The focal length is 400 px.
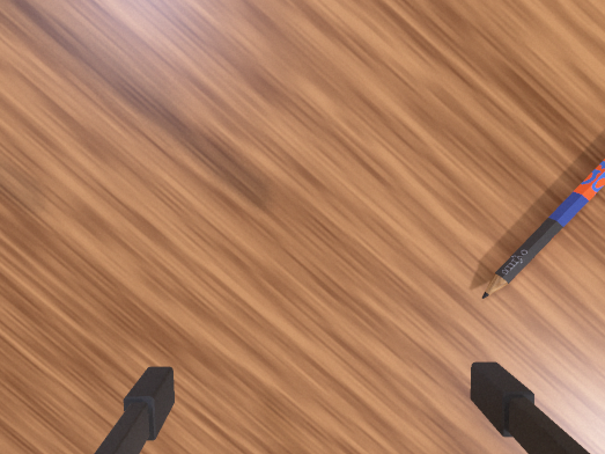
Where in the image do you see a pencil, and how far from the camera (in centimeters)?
(570,206), 20.0 centimeters

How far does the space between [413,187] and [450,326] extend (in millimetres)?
76

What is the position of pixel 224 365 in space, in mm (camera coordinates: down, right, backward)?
(75, -42, -212)

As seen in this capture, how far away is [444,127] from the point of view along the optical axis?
203mm

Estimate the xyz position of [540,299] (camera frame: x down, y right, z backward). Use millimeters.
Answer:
(37, 123, -213)

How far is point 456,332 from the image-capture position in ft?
0.70

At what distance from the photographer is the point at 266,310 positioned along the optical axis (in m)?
0.21

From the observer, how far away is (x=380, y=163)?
20.4 centimetres

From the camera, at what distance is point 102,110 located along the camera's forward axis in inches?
7.78

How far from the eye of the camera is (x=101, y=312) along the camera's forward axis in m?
0.21

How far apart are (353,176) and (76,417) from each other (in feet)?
0.66

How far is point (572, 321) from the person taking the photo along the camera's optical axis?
0.704 feet

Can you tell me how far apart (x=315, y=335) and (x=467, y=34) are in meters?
0.17

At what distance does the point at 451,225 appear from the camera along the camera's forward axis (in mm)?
208

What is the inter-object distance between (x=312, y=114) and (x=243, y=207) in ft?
0.19

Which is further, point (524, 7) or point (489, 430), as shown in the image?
point (489, 430)
